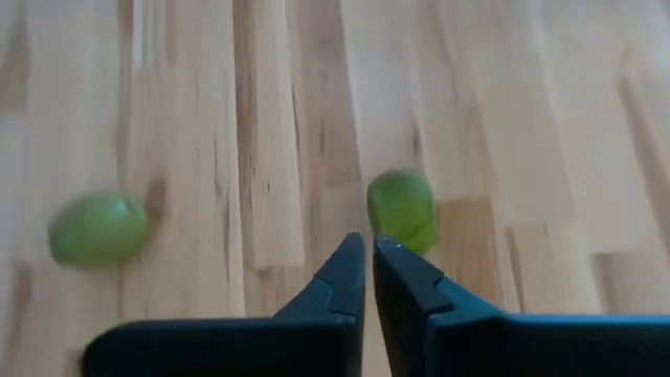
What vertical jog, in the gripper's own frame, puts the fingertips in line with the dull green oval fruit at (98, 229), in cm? Down 4.1 centimetres.
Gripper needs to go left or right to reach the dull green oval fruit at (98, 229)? Left.
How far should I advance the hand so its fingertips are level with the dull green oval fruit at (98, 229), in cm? 9.0 centimetres.
